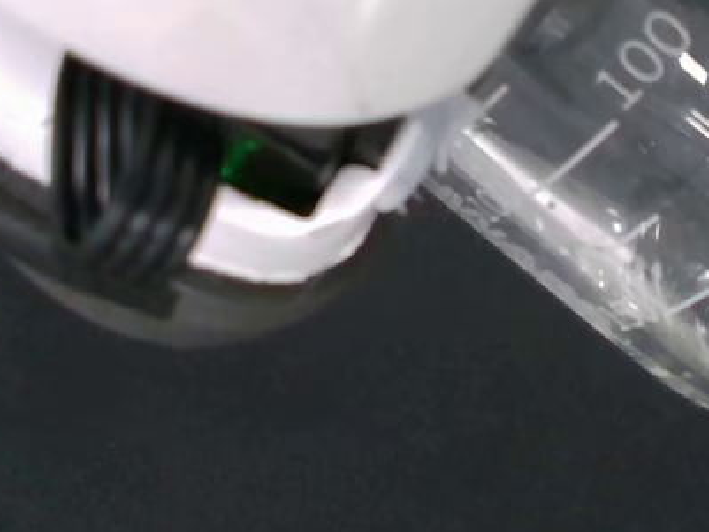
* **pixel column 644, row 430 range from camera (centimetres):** 24.0
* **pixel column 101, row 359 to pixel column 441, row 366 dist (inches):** 3.0
